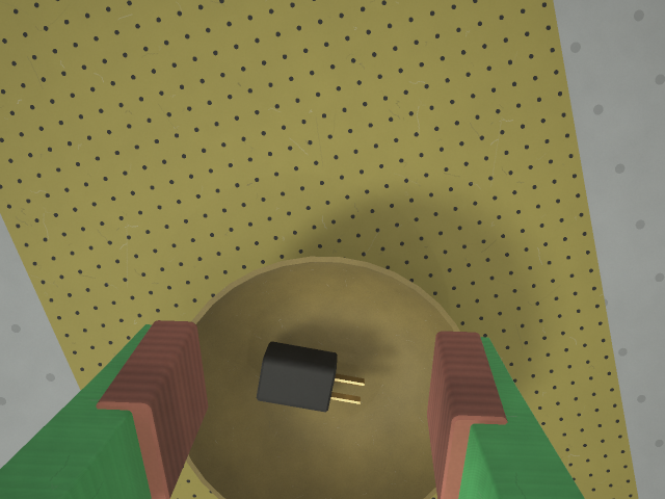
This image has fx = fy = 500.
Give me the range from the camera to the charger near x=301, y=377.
0.298 m
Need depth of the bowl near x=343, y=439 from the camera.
0.335 m
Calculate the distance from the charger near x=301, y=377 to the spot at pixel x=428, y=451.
0.094 m
